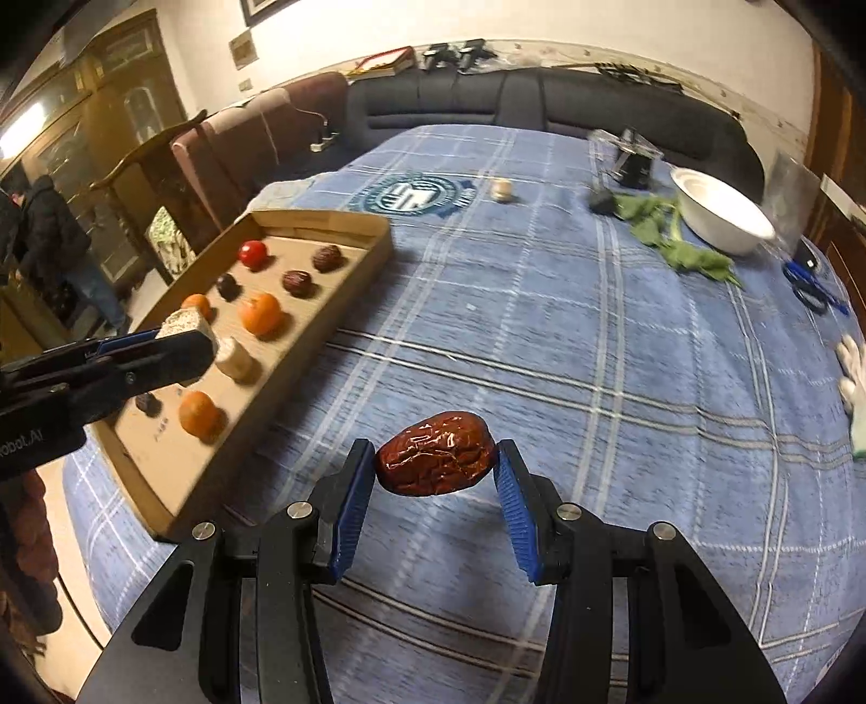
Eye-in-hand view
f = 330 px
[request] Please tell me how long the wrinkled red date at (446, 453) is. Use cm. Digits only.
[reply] 4.3
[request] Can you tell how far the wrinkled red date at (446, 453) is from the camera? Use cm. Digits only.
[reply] 10.9
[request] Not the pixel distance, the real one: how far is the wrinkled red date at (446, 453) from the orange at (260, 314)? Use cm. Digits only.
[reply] 19.4
